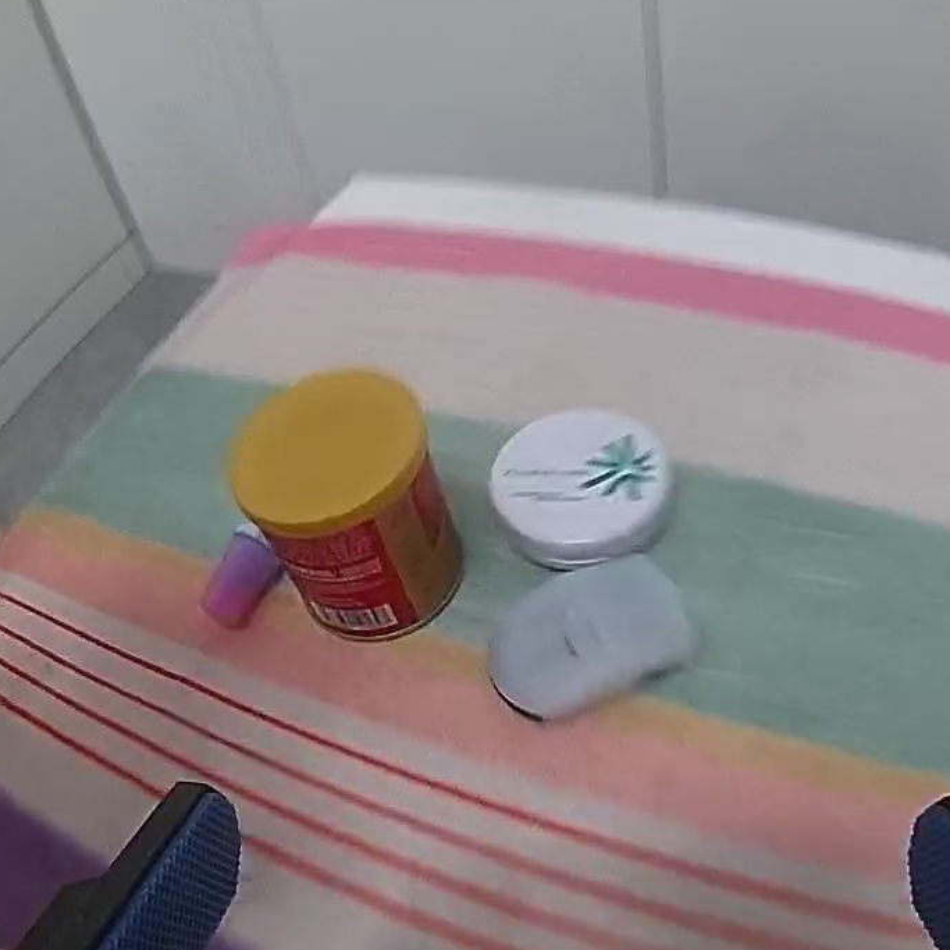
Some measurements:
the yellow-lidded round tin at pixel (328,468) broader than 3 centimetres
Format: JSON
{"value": true}
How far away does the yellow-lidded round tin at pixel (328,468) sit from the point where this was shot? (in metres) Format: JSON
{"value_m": 0.214}
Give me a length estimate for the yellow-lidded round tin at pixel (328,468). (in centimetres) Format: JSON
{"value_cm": 7.8}
